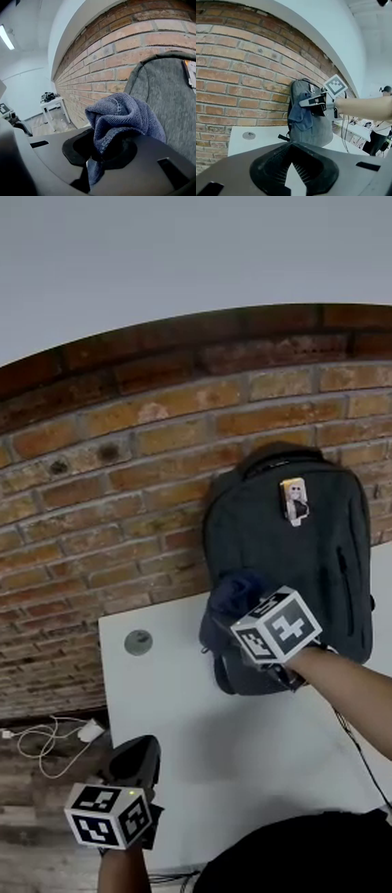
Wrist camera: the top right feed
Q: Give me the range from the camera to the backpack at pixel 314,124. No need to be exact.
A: 305mm.
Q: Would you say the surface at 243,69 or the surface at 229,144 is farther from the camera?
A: The surface at 243,69.
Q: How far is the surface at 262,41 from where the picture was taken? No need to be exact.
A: 331mm.
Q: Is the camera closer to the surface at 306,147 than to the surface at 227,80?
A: Yes.
